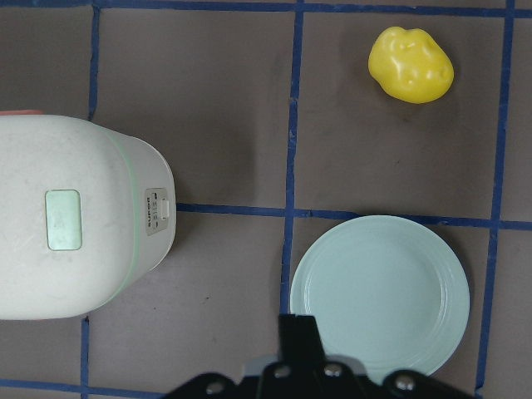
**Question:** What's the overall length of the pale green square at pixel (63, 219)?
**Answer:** I make the pale green square at pixel (63, 219) about 45 mm.

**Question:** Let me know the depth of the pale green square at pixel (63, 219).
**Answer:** 286 mm or so.

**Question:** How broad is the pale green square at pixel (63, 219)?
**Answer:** Close to 25 mm.

